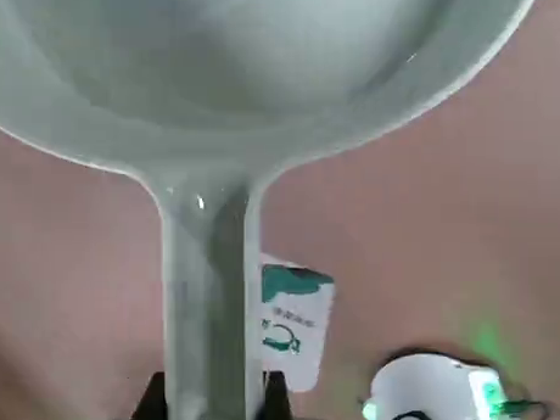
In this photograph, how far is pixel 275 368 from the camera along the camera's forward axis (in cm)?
69.6

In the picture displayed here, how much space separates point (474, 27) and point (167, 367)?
0.145 meters

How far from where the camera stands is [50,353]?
2.591ft

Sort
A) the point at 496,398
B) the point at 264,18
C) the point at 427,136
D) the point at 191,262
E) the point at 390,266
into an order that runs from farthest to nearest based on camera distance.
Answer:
the point at 496,398 > the point at 390,266 > the point at 427,136 > the point at 264,18 > the point at 191,262

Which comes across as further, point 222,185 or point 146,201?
point 146,201

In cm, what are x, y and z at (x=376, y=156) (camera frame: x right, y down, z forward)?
(10.5, -5.8, 52.9)

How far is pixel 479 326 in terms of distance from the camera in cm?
60.2

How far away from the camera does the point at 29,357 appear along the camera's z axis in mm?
804

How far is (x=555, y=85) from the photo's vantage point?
1.530ft

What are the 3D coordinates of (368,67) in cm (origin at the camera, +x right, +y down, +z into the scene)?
(3.4, -5.5, 18.7)

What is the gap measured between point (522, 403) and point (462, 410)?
12.0cm

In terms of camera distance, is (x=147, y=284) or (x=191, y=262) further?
(x=147, y=284)

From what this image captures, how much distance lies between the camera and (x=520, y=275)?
1.840 feet

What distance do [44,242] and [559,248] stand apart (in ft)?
2.204

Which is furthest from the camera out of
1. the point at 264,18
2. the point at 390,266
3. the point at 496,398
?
the point at 496,398

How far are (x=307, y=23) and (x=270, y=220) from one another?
408mm

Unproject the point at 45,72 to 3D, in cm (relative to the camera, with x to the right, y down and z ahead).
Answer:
(-9.4, -5.5, 18.3)

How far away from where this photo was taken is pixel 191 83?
0.195 meters

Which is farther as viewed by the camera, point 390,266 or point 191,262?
point 390,266

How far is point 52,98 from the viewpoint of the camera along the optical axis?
0.574ft

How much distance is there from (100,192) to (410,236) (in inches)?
15.76

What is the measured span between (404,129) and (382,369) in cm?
33.1

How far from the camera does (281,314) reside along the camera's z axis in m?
0.650
